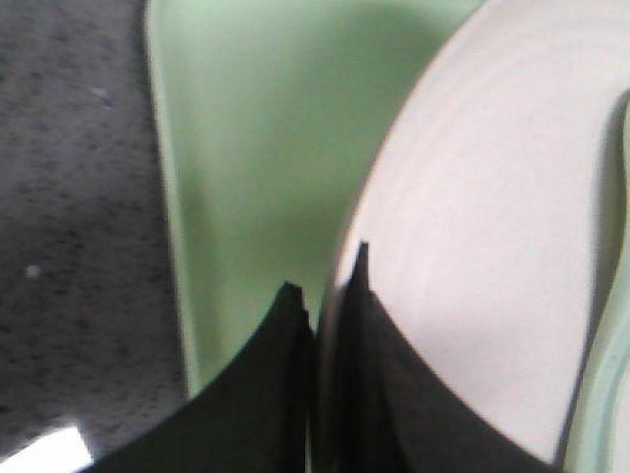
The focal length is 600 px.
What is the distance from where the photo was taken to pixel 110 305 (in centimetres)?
20.1

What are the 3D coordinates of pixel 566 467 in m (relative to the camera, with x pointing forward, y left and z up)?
(0.189, -0.077, -0.070)

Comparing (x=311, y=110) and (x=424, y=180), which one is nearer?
(x=424, y=180)

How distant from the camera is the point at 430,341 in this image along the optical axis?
0.157m

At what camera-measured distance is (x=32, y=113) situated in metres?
0.195

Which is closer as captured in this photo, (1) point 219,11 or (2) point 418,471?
(2) point 418,471

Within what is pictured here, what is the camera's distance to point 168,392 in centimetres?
20.9

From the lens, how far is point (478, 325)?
0.167 metres

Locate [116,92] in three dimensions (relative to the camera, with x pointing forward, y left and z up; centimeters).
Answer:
(20.9, 6.8, 5.0)

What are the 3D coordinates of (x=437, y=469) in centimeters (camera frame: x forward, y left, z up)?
(6.3, -1.3, -2.4)

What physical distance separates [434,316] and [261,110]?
11.8cm

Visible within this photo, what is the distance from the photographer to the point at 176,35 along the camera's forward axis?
8.49 inches

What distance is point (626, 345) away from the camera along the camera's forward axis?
189 mm

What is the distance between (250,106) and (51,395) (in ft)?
0.394

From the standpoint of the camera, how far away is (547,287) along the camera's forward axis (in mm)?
180

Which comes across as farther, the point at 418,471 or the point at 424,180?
the point at 424,180

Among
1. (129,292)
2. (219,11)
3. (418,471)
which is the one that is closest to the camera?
(418,471)

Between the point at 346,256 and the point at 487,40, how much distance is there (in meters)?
0.066

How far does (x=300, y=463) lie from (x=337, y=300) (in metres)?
0.030

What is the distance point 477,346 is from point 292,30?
0.493 ft

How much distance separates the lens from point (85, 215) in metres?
0.200

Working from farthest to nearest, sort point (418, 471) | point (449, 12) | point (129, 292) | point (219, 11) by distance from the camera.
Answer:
point (449, 12), point (219, 11), point (129, 292), point (418, 471)
